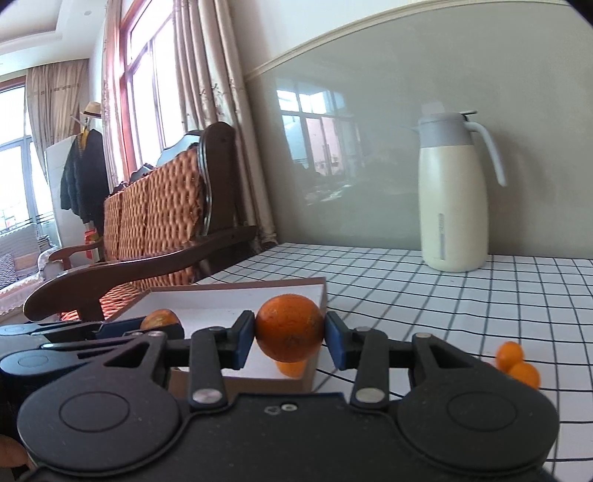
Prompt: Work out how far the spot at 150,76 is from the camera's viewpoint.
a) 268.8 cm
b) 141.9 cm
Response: b) 141.9 cm

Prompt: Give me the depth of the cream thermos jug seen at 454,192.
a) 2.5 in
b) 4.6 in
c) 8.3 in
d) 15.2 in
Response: d) 15.2 in

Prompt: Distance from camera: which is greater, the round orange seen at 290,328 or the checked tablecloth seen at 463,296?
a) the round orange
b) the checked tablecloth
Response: b) the checked tablecloth

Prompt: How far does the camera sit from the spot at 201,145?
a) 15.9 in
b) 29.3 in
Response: b) 29.3 in

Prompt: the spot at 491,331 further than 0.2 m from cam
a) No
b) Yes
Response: b) Yes

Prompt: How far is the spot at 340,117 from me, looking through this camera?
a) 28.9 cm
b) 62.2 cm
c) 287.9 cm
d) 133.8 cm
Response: b) 62.2 cm

